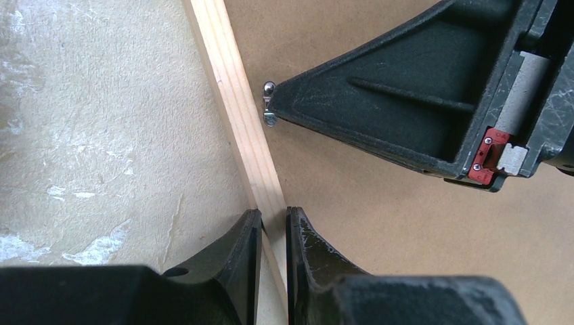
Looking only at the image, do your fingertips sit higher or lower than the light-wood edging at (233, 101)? In the image, the fingertips appear lower than the light-wood edging at (233, 101).
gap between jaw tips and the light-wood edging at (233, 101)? Measured from the fingertips, the light-wood edging at (233, 101) is 5.9 centimeters away.
